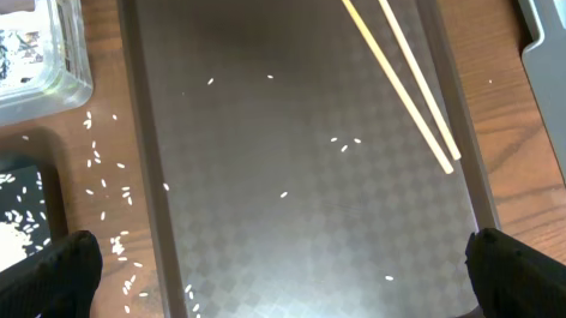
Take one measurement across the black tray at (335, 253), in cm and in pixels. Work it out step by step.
Physical size ≈ 30.7 cm
Opposite edges: (143, 156), (465, 107)
Size in pixels = √((465 − 143)² + (156 − 107)²) = 326 px
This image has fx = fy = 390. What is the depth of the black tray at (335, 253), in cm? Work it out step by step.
Depth = focal length × physical size / size in pixels = 390 × 30.7 / 326 = 36.7 cm
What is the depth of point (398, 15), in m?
0.39
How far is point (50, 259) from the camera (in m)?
0.08
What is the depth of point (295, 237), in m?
0.35
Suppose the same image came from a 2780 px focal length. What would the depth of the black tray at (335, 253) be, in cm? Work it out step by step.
Depth = focal length × physical size / size in pixels = 2780 × 30.7 / 326 = 261.8 cm
